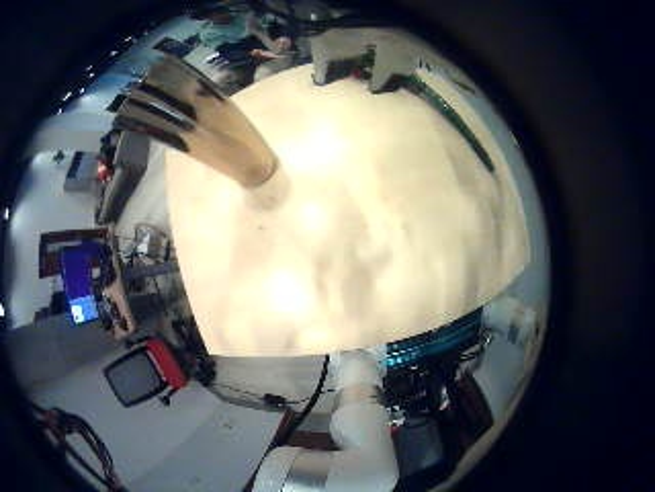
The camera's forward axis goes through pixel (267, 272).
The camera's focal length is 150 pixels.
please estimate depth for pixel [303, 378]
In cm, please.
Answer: 110.2 cm
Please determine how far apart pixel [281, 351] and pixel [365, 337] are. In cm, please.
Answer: 19.1 cm
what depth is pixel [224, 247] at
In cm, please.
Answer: 36.0 cm
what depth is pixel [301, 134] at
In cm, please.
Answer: 25.2 cm
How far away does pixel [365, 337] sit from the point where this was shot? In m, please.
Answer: 0.264 m
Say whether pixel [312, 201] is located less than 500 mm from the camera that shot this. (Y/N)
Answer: Y
